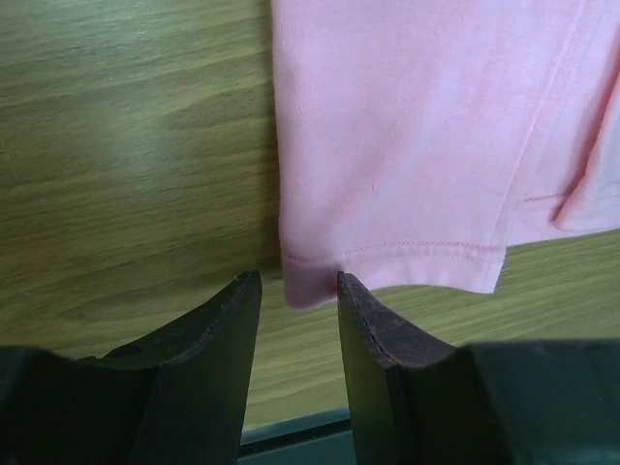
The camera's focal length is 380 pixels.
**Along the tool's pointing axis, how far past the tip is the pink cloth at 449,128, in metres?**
0.035 metres.

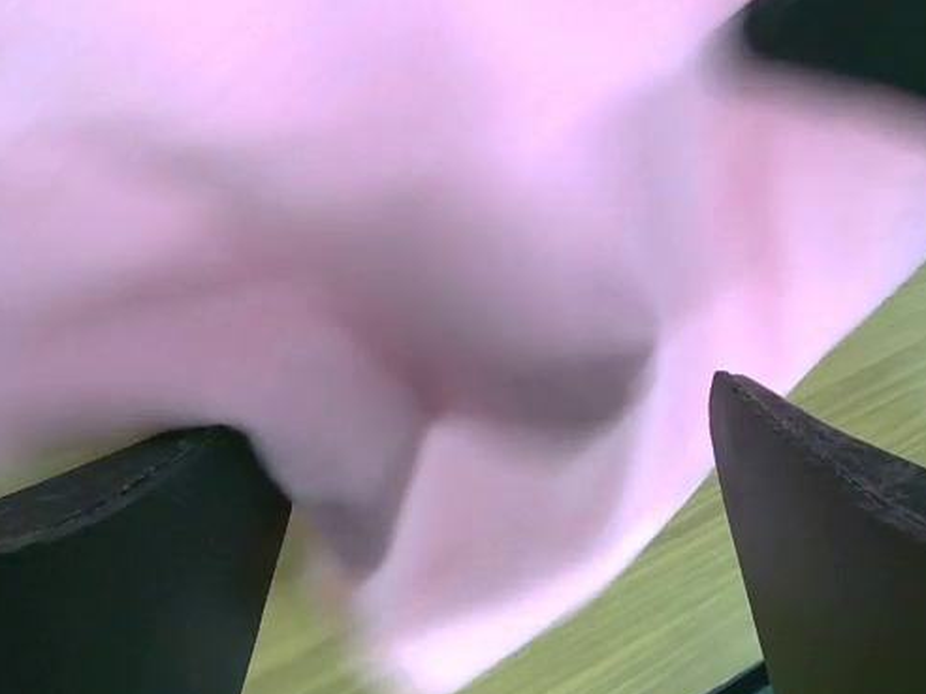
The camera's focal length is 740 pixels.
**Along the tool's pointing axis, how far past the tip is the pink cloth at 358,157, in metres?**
0.022 metres.

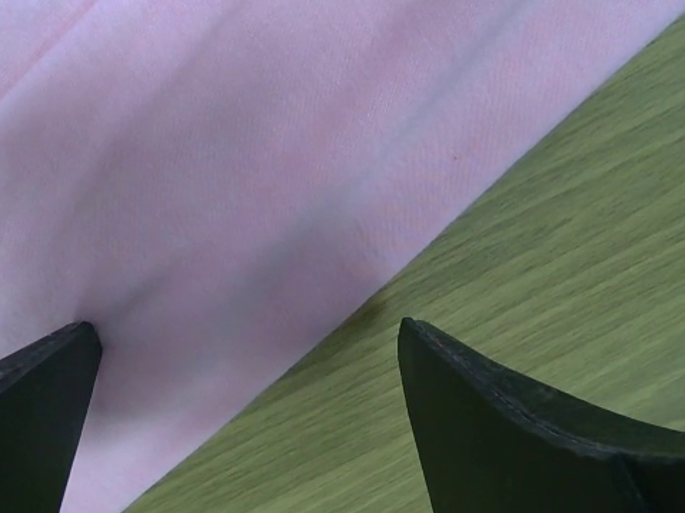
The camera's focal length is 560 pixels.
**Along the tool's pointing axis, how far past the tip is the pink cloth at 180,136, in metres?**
0.025 metres.

